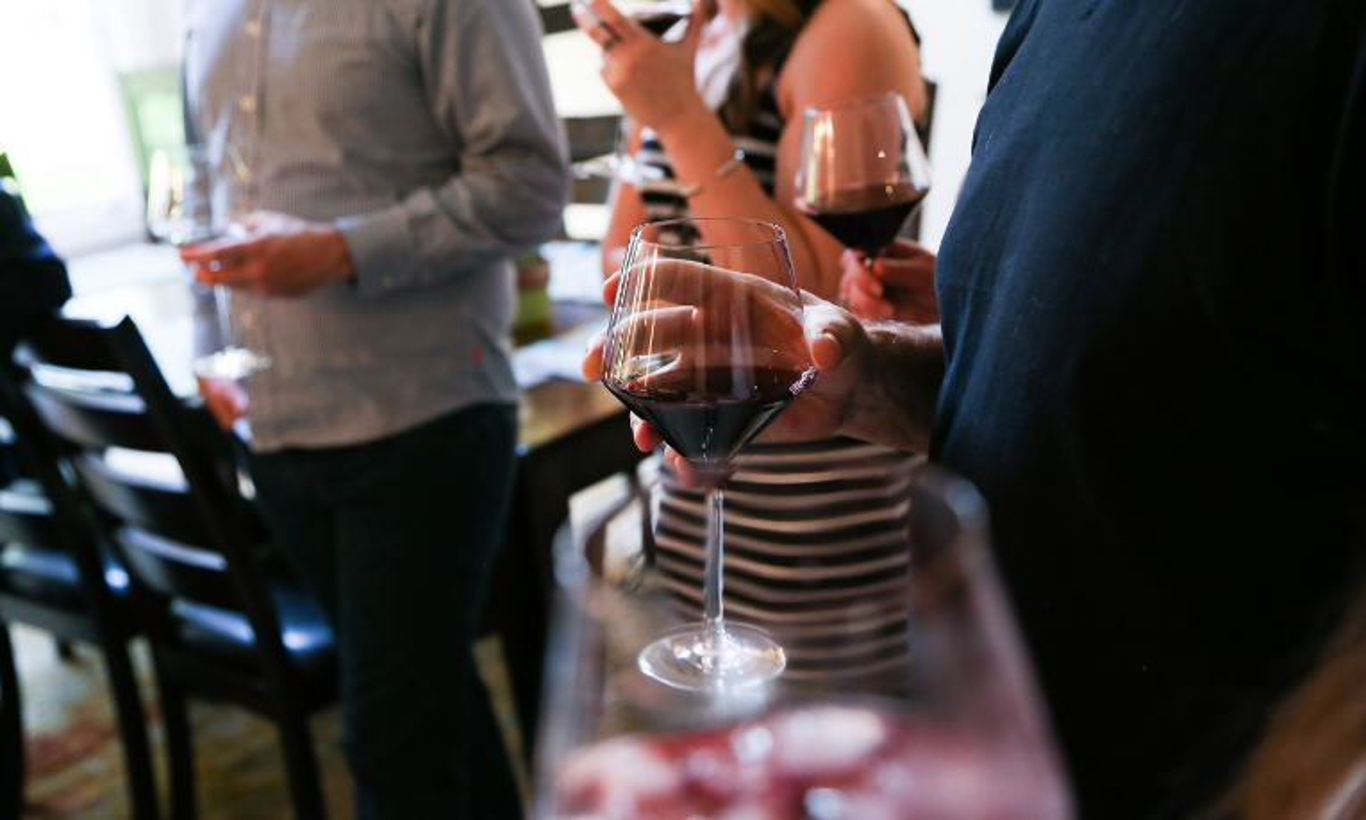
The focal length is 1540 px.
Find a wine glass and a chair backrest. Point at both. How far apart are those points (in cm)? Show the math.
Wine glass: pixel (709, 395), depth ≈ 80.8 cm
Chair backrest: pixel (143, 504), depth ≈ 154.4 cm
Difference in the image plane ≈ 56.5 cm
Depth difference = 154.4 - 80.8 = 73.6 cm
Distance = sqrt(difference in the image plane^2 + depth difference^2) = sqrt(56.5^2 + 73.6^2) = 92.8 cm
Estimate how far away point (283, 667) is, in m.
1.558
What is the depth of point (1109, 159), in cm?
84.9
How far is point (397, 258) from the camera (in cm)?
139.5
